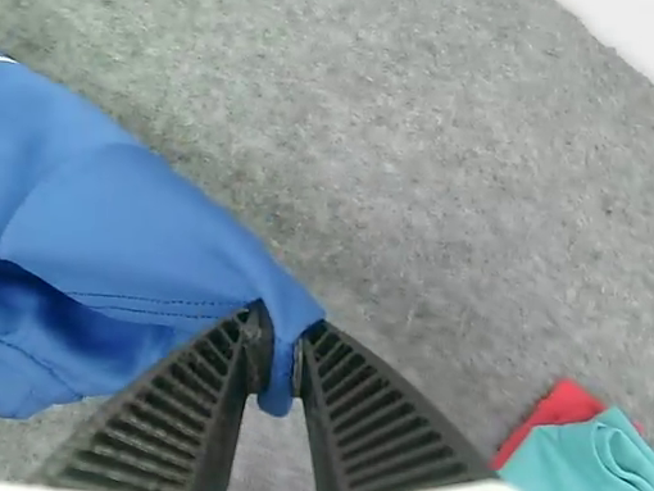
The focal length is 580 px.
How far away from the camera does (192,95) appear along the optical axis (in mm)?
301

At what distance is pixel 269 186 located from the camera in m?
0.307

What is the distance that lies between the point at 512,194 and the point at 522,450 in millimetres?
148

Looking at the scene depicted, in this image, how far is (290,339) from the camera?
0.410 feet

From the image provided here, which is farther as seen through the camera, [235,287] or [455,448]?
[235,287]

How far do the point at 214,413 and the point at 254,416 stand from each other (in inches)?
7.62

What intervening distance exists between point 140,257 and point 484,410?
24.0 centimetres

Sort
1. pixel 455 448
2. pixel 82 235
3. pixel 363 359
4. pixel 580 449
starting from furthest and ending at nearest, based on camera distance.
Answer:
1. pixel 580 449
2. pixel 82 235
3. pixel 363 359
4. pixel 455 448

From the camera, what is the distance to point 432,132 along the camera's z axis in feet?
1.140

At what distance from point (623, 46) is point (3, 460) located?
0.446m

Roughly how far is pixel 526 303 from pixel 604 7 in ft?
0.704

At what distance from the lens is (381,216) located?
1.068ft

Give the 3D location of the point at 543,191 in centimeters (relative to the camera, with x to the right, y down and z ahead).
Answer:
(13.5, -3.4, 36.8)

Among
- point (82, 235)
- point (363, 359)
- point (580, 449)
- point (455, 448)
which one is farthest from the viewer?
point (580, 449)

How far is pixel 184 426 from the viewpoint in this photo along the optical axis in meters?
0.094

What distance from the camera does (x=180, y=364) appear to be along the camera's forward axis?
0.106m

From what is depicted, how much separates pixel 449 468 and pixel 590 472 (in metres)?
0.244

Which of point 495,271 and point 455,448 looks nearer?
point 455,448

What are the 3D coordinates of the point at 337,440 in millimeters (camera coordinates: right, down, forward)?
(2, 31, 93)

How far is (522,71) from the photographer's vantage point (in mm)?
381

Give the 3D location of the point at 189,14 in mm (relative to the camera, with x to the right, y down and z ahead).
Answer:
(-75, -126, 309)

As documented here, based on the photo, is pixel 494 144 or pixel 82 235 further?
pixel 494 144

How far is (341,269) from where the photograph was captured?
31.2 cm
